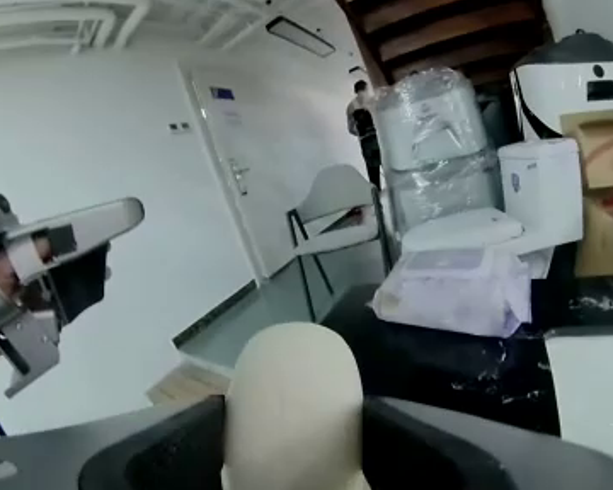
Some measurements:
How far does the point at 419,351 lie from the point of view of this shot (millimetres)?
About 251 millimetres.

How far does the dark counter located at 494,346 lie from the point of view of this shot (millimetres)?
About 216 millimetres.

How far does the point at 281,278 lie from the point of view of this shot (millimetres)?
About 2416 millimetres.

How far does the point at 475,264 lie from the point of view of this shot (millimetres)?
About 240 millimetres.

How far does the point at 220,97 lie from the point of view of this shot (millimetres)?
About 2211 millimetres.

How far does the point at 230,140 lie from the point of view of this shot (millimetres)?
About 2262 millimetres.

